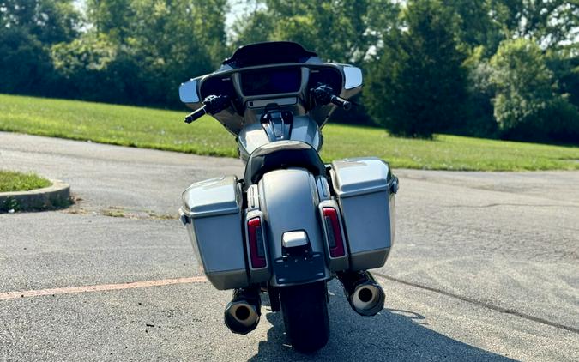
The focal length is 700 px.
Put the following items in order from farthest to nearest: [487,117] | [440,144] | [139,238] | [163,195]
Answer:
[487,117]
[440,144]
[163,195]
[139,238]

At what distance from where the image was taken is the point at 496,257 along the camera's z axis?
6625 millimetres

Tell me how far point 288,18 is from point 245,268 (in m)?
75.1

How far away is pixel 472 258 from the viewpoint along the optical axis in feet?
21.4

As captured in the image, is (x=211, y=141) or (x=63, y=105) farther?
(x=63, y=105)

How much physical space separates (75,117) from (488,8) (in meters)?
63.0

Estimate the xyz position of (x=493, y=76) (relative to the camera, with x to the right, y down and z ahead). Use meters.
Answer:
(19.16, -9.78, 65.69)

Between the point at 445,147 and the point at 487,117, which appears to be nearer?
the point at 445,147

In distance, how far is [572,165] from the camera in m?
21.2

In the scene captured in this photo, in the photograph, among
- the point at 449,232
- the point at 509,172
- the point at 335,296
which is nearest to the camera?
the point at 335,296

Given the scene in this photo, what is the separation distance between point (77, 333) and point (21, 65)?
62.7m

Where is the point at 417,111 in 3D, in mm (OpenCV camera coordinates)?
(9073, -4902, 49688)

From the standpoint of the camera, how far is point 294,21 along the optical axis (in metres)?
72.9

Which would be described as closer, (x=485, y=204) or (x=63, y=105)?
(x=485, y=204)

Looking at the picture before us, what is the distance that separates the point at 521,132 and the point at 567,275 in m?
59.8

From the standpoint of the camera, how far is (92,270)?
5.35m

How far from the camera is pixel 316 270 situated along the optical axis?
333 cm

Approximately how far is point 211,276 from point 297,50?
163 centimetres

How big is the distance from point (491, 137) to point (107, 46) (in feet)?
120

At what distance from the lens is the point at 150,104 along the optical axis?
205ft

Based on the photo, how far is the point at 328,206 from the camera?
11.3 ft

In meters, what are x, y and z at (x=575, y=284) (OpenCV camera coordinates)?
(2.35, 0.85, 5.76)

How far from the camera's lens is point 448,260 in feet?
20.9
